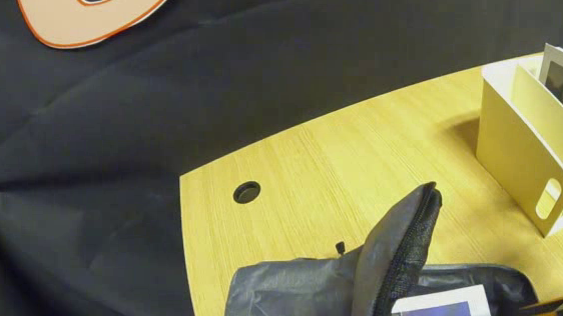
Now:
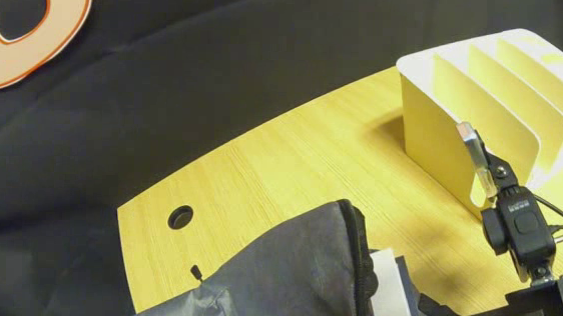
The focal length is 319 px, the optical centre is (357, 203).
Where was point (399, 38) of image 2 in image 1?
[476, 42]
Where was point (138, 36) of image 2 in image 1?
[226, 12]
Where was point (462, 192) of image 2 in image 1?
[527, 201]
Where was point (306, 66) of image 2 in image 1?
[386, 60]
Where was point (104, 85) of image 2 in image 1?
[185, 56]
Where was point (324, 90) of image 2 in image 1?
[399, 85]
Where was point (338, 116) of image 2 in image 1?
[411, 113]
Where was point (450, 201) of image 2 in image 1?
[513, 209]
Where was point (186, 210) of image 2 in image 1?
[253, 186]
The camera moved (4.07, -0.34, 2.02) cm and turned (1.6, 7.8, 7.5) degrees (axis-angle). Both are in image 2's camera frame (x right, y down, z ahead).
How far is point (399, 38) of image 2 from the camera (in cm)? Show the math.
Match in image 1: (476, 42)
Lens distortion: too large to triangulate
Estimated depth ≈ 72.2 cm
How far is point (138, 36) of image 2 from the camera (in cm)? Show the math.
Match in image 1: (226, 12)
Lens distortion: too large to triangulate
Estimated depth ≈ 36.1 cm
